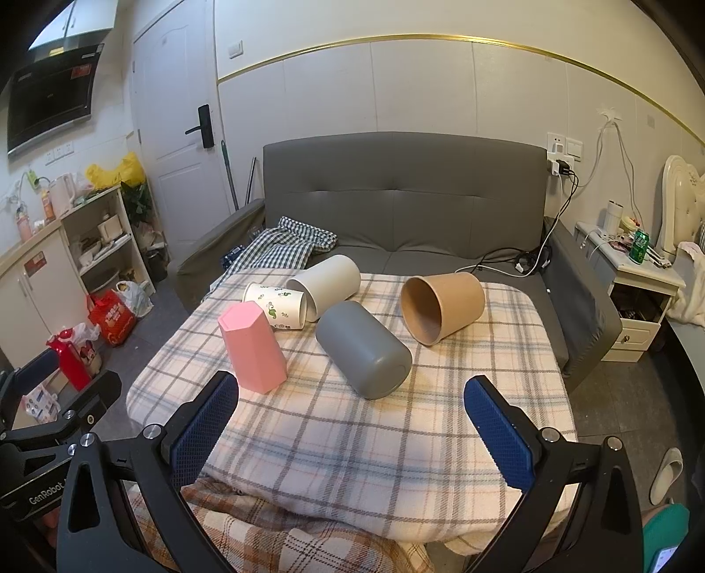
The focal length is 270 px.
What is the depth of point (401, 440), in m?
0.23
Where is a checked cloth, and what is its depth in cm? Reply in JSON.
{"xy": [400, 466], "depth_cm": 21.3}
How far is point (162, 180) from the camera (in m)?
1.39
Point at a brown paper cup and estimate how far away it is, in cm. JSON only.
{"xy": [432, 315], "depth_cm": 37.9}
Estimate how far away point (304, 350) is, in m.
0.35
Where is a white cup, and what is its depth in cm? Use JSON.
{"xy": [331, 281], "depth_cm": 38.6}
